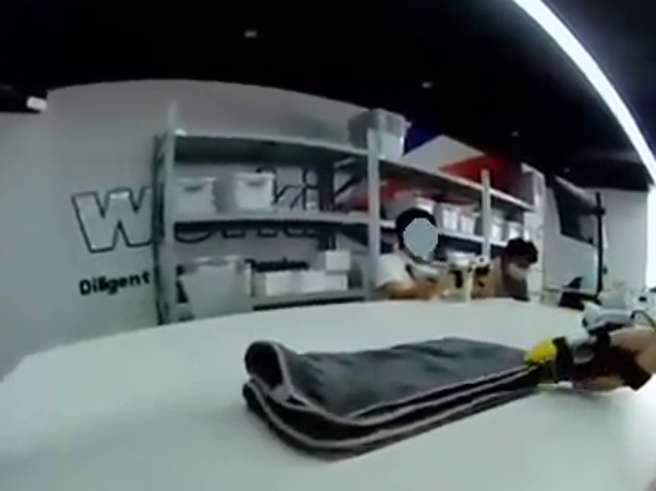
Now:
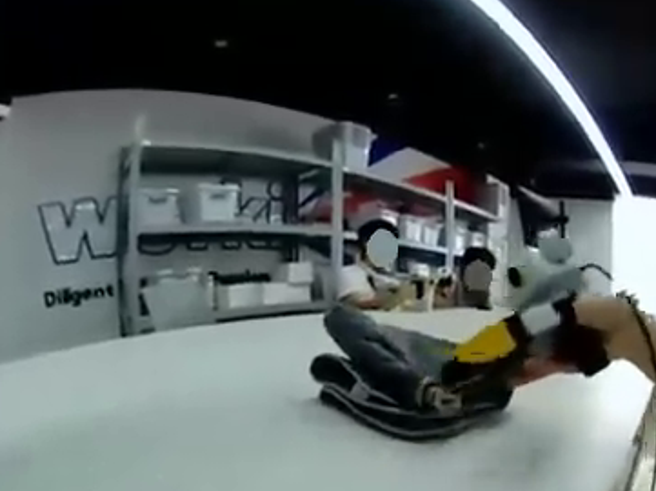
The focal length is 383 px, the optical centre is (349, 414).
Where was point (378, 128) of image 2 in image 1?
[412, 116]
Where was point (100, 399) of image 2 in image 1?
[142, 391]
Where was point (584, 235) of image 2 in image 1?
[620, 227]
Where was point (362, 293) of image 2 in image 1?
[400, 282]
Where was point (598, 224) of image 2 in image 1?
[634, 216]
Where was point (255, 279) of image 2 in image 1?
[292, 267]
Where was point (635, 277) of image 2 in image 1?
out of view
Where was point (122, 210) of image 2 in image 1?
[157, 199]
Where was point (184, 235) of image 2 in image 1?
[220, 223]
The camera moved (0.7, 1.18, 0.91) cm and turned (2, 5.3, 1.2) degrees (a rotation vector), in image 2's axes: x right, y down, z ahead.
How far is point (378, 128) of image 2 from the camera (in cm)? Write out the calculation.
Match in image 1: (412, 116)
Lens distortion: too large to triangulate
Estimated depth ≈ 342.2 cm
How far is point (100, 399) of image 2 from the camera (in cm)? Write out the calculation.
Match in image 1: (142, 391)
Lens distortion: too large to triangulate
Estimated depth ≈ 46.4 cm
